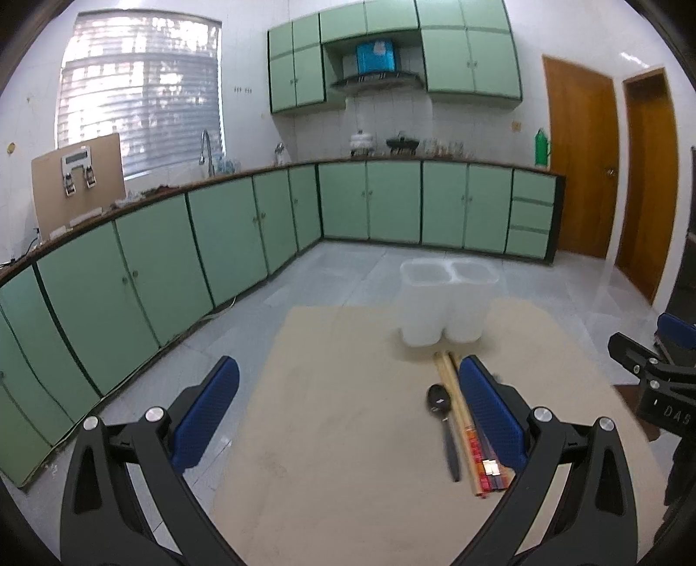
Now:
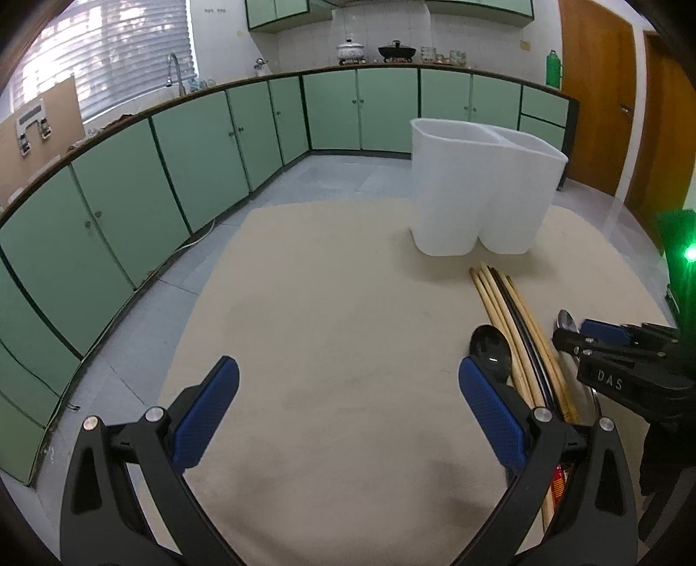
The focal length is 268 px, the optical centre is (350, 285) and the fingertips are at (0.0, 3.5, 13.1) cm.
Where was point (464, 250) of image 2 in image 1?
[434, 341]
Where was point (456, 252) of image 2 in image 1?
[428, 342]
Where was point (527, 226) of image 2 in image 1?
[476, 320]
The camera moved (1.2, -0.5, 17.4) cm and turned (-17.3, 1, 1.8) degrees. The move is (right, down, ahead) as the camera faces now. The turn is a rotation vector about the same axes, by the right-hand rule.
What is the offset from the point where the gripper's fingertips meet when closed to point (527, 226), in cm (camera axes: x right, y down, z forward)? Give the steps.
Same point in image 1: (476, 320)
Lens distortion: too large to triangulate
Depth by eye ≈ 22.2 cm
Right of the camera ≈ 17.9 cm
Down from the camera ≈ -6.0 cm
Offset = (right, down, depth) - fingertips = (17.9, -6.0, 22.2) - (0.0, 3.5, 13.1) = (17.9, -9.5, 9.1) cm
Between the fingers? no
